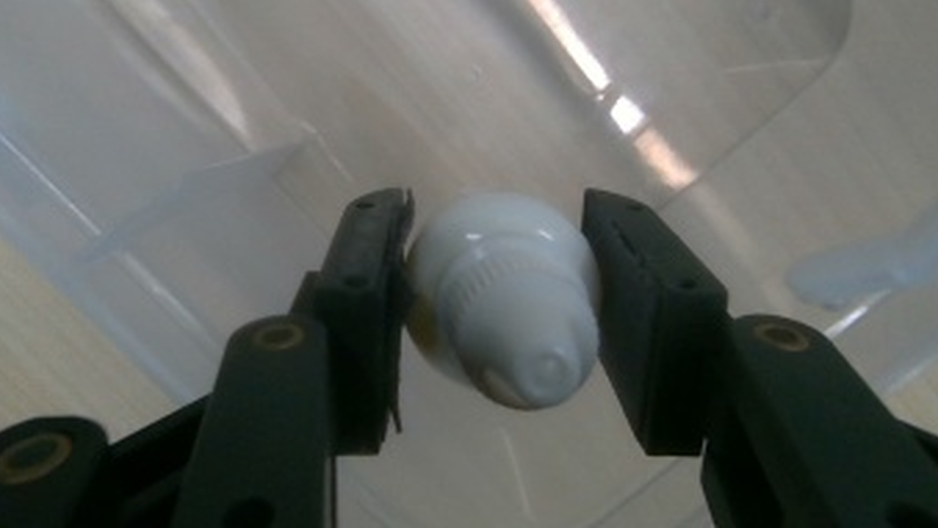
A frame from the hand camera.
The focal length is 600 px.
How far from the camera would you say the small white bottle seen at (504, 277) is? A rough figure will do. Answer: 8 cm.
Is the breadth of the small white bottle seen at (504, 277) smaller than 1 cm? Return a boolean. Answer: False
